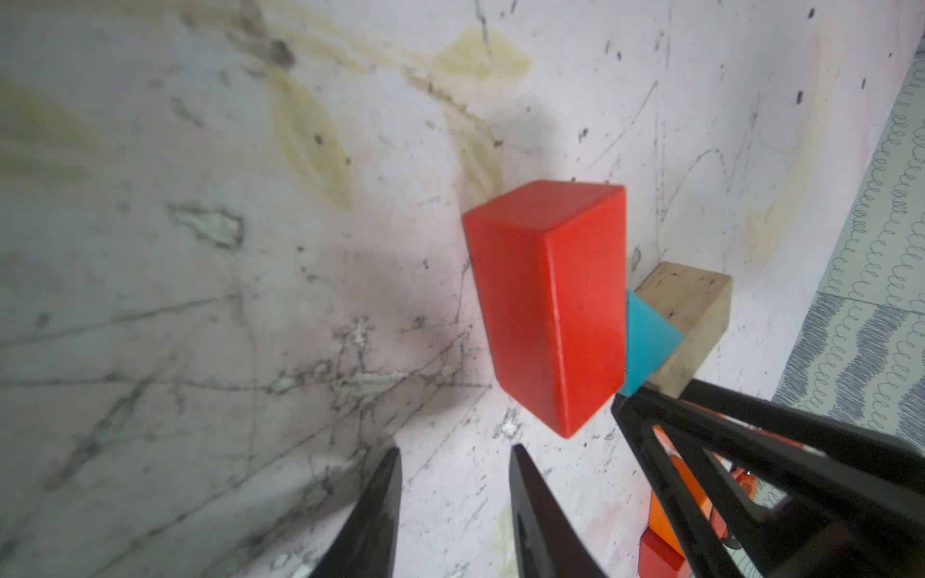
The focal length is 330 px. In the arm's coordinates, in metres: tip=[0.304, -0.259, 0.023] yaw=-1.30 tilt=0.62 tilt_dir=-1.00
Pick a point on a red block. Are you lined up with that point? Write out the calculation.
Red block: pixel (547, 235)
Going straight down, the gripper lands at: (436, 440)
Error right in the picture ≈ 0.009 m
Error up in the picture ≈ 0.065 m
Picture right, in the arm's axes = (cos(yaw), sin(yaw)) = (cos(-1.30), sin(-1.30)) = (0.267, -0.964)
Picture up, in the arm's axes = (-sin(yaw), cos(yaw)) = (0.964, 0.267)
Move = error right × picture right + error up × picture up = 0.009 × (0.267, -0.964) + 0.065 × (0.964, 0.267) = (0.065, 0.009) m
Goal = tip + move = (0.304, -0.259) + (0.065, 0.009) = (0.369, -0.250) m
Length of the move = √(0.065² + 0.009²) = 0.066 m
Lined up (within 0.02 m)? 0.066 ≥ 0.02, so no
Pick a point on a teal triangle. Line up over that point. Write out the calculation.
Teal triangle: pixel (653, 338)
Going straight down, the gripper lands at: (436, 440)
Error right in the picture ≈ 0.070 m
Error up in the picture ≈ 0.026 m
Picture right, in the arm's axes = (cos(yaw), sin(yaw)) = (cos(-1.30), sin(-1.30)) = (0.267, -0.964)
Picture up, in the arm's axes = (-sin(yaw), cos(yaw)) = (0.964, 0.267)
Move = error right × picture right + error up × picture up = 0.070 × (0.267, -0.964) + 0.026 × (0.964, 0.267) = (0.044, -0.061) m
Goal = tip + move = (0.304, -0.259) + (0.044, -0.061) = (0.348, -0.320) m
Length of the move = √(0.044² + (-0.061)²) = 0.075 m
Lined up before the move (within 0.02 m)? 0.075 ≥ 0.02, so no
